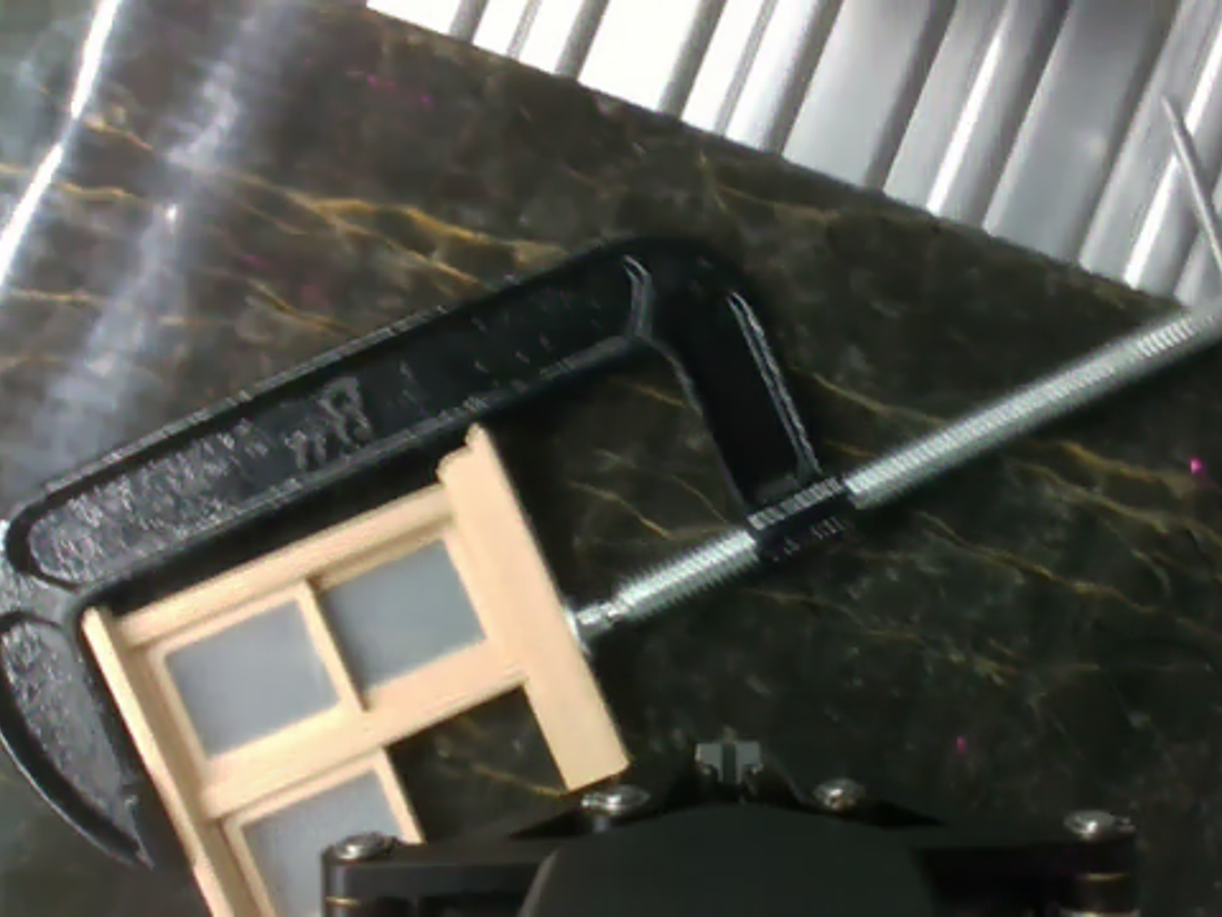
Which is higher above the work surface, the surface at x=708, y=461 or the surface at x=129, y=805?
The surface at x=129, y=805
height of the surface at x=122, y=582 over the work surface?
~1.5 centimeters
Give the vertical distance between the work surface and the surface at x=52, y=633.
~1.7 centimeters
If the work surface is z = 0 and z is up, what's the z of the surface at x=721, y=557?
~2.0 centimeters
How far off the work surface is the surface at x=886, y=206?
~0.0 centimeters
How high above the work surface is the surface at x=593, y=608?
~1.6 centimeters
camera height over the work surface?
~42.0 centimeters
